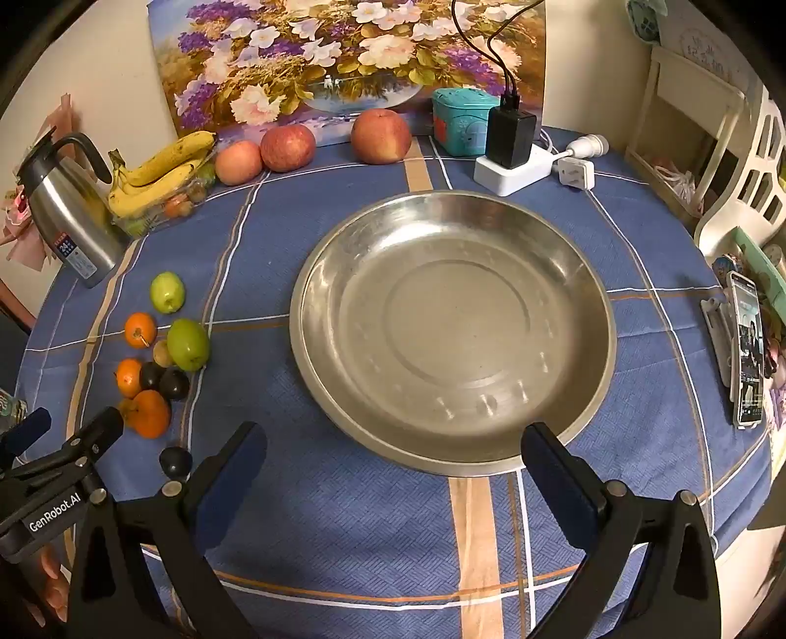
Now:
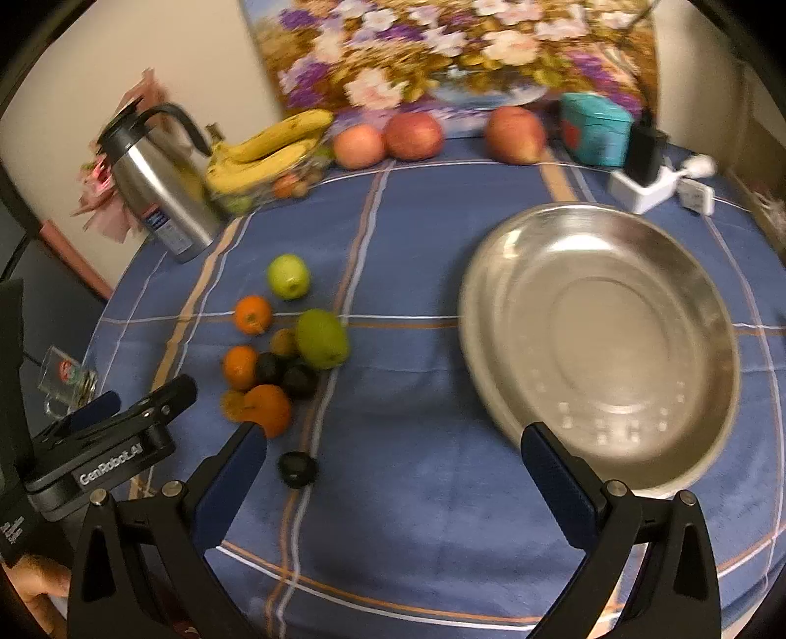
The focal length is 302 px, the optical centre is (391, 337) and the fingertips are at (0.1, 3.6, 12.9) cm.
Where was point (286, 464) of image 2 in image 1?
[164, 458]
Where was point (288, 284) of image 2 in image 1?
[165, 299]
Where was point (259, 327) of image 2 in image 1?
[143, 340]
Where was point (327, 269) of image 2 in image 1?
[199, 282]
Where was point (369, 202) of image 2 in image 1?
[240, 215]
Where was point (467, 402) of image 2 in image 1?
[306, 390]
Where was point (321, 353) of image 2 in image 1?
[184, 357]
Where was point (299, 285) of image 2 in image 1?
[174, 299]
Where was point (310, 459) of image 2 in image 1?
[186, 452]
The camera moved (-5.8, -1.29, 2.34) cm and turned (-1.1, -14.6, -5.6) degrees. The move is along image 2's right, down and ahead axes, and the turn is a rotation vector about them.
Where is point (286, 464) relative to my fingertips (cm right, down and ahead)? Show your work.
Same point in image 1: (164, 458)
Lens distortion: too large to triangulate
Estimated depth ≈ 17.7 cm
Right of the camera ≈ -6.9 cm
Down from the camera ≈ 8.3 cm
Offset = (right, down, depth) - fingertips = (-6.9, 8.3, 17.7) - (0.1, 3.6, 12.9) = (-7.0, 4.7, 4.8) cm
Between the fingers? no
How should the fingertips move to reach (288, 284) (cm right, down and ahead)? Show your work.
Same point in image 1: (165, 299)
Lens distortion: too large to triangulate
Estimated depth ≈ 24.9 cm
Right of the camera ≈ -9.0 cm
Down from the camera ≈ -4.6 cm
Offset = (right, down, depth) - fingertips = (-9.0, -4.6, 24.9) - (0.1, 3.6, 12.9) = (-9.1, -8.2, 12.0) cm
Between the fingers? no
